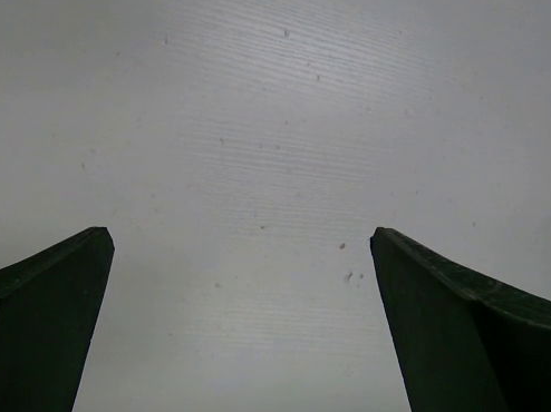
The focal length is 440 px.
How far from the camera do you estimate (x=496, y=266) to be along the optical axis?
16.15 inches

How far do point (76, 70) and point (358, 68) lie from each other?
20.6 centimetres

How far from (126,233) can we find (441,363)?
25.3 centimetres

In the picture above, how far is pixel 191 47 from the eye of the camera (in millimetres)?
300

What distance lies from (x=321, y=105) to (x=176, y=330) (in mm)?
204

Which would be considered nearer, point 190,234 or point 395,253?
point 395,253

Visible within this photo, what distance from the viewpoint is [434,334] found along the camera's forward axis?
0.10 meters

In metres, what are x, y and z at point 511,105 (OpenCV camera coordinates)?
(0.208, -0.089, 0.386)

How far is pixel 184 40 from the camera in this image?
298mm

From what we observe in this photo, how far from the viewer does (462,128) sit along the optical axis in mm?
375

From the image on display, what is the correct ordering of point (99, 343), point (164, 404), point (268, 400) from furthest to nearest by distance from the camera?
point (268, 400)
point (164, 404)
point (99, 343)

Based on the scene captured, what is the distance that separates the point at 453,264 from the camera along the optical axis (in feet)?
0.36

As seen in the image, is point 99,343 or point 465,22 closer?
point 99,343

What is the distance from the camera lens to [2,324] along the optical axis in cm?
8.6

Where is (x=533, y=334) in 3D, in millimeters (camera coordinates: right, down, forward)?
(38, 19, 66)

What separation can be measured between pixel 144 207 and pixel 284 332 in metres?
0.15

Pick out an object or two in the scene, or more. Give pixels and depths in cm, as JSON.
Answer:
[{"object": "bench", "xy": [267, 82], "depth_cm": 32.0}]

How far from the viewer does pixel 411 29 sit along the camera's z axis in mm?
346
